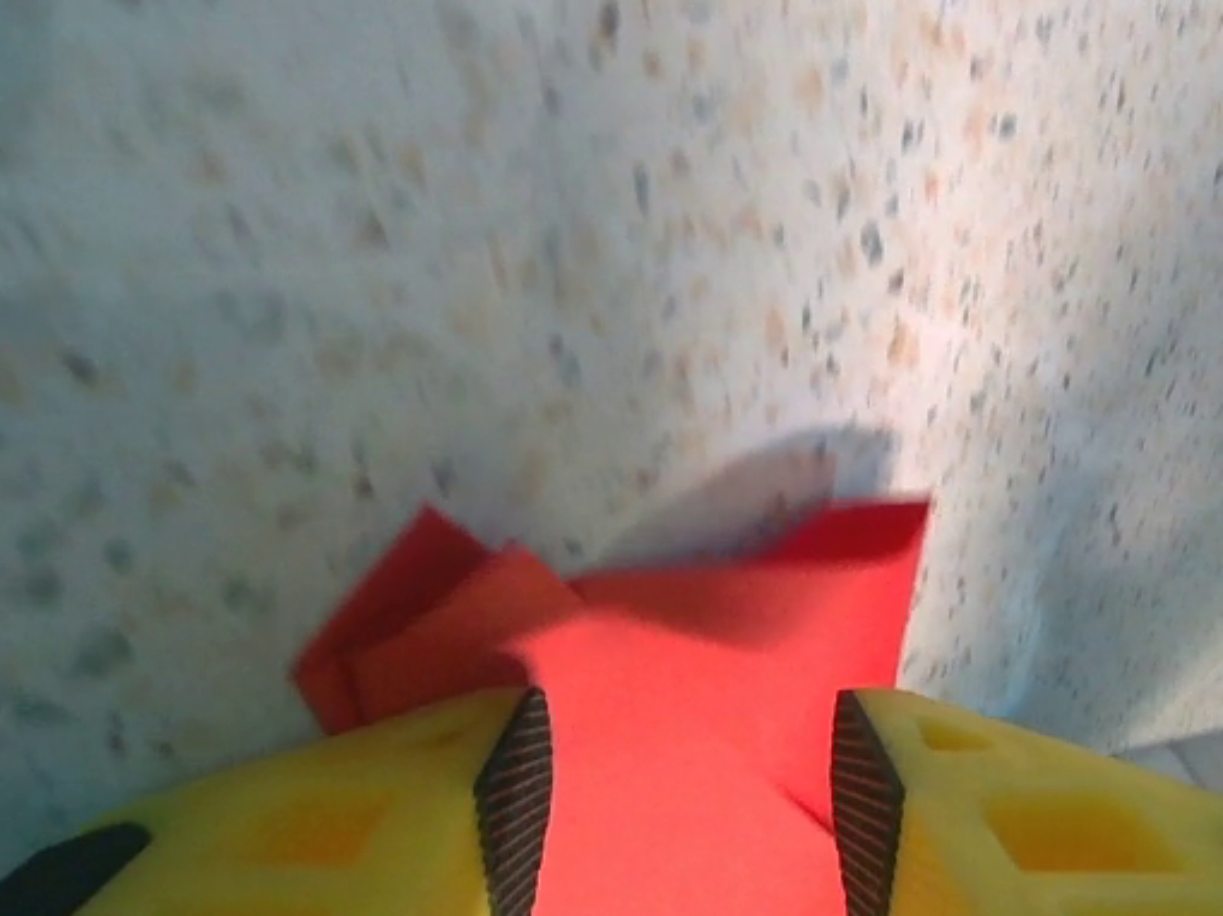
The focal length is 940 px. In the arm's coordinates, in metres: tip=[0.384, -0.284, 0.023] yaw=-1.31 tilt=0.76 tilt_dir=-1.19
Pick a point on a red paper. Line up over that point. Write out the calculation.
Red paper: pixel (688, 679)
Where the gripper would land: (634, 690)
Offset right in the image: about 0.007 m
Offset up in the image: about -0.003 m
Image right, in the arm's axes = (cos(yaw), sin(yaw)) = (cos(-1.31), sin(-1.31)) = (0.258, -0.966)
Image up, in the arm's axes = (-sin(yaw), cos(yaw)) = (0.966, 0.258)
Move = offset right * image right + offset up * image up = 0.007 * (0.258, -0.966) + (-0.003) * (0.966, 0.258) = (-0.001, -0.008) m
Target = tip + move = (0.384, -0.284) + (-0.001, -0.008) = (0.383, -0.292) m
Distance to move = sqrt((-0.001)^2 + (-0.008)^2) = 0.008 m
Lined up to begin with (within 0.02 m)? 0.008 < 0.02, so yes
